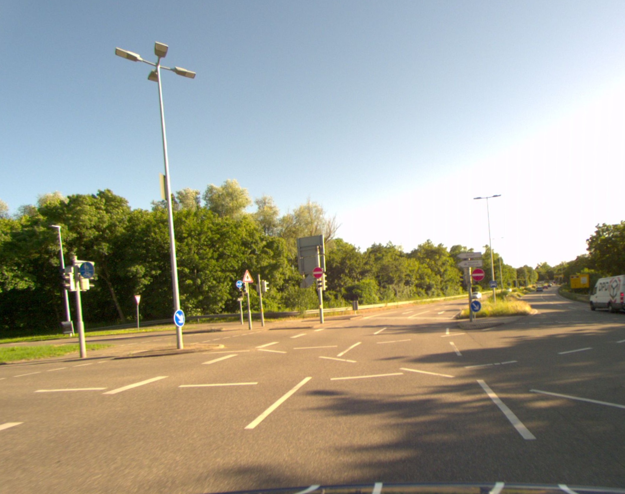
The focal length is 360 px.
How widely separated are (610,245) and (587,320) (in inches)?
1025

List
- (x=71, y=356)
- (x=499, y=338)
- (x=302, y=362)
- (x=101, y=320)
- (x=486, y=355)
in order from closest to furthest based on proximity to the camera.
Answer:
(x=486, y=355), (x=302, y=362), (x=499, y=338), (x=71, y=356), (x=101, y=320)

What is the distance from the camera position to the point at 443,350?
1016 cm

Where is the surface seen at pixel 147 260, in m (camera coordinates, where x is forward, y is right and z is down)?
(39.75, -15.89, 1.73)

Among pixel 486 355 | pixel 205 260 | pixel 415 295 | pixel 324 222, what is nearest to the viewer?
pixel 486 355

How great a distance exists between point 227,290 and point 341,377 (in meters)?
31.8

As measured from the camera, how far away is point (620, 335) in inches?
412

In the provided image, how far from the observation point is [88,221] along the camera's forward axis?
1371 inches

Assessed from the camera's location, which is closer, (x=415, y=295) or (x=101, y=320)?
(x=101, y=320)

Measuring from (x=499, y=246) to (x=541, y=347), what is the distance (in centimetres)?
5190

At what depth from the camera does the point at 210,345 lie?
15.5m

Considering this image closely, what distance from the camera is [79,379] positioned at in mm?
9858

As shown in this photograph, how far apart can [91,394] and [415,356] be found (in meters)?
7.59

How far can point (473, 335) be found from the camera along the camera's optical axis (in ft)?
44.4

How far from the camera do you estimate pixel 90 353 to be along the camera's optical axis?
16225mm

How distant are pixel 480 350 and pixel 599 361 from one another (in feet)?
11.1

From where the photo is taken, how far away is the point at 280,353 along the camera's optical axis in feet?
38.9

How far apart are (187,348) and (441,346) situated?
960 cm

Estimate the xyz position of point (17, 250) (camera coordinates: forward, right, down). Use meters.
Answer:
(34.46, -23.27, 0.78)

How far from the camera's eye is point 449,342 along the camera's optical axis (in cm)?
1203

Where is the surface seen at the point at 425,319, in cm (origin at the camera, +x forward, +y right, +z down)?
(2305, 775, 483)

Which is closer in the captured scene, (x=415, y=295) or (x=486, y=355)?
(x=486, y=355)

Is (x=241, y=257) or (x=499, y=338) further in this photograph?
(x=241, y=257)
